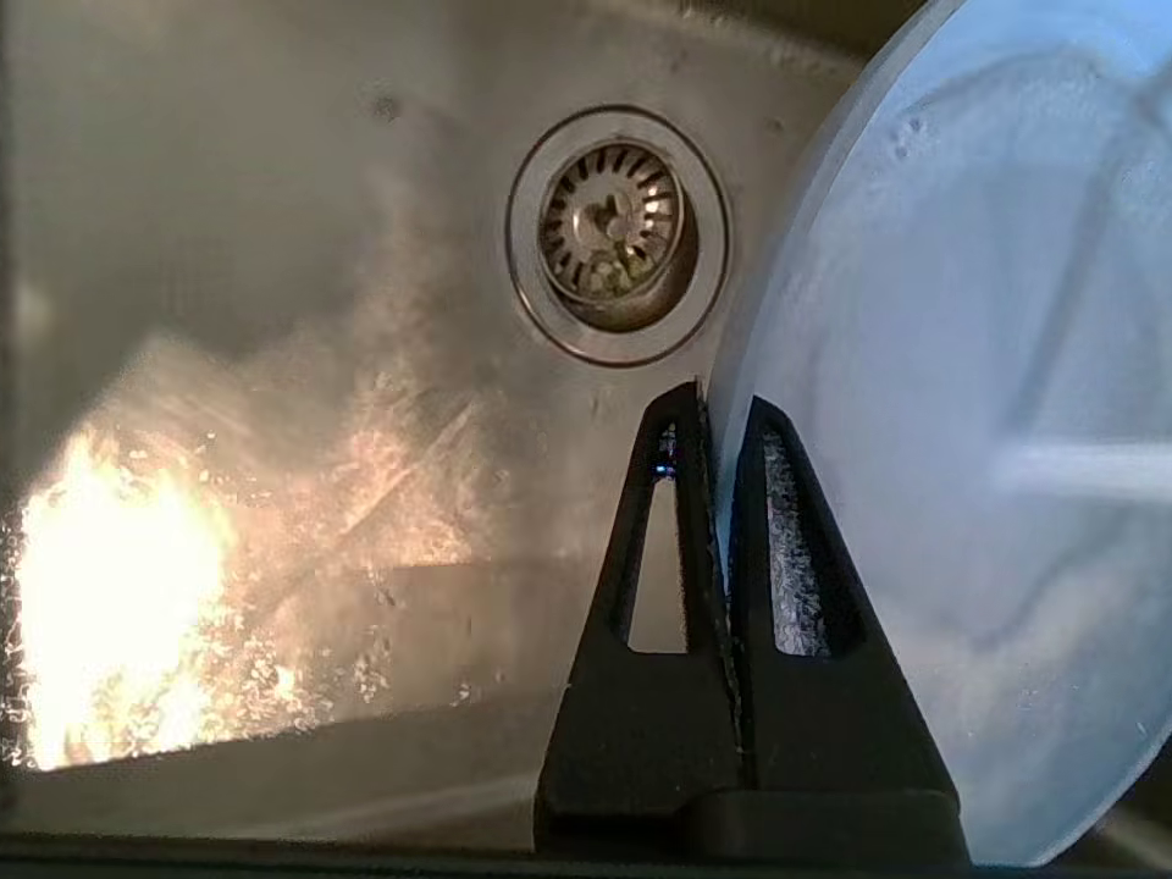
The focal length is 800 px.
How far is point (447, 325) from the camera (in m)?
0.339
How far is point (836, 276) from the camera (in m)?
0.146
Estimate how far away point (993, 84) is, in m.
0.146
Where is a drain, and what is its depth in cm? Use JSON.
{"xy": [613, 203], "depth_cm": 37.3}
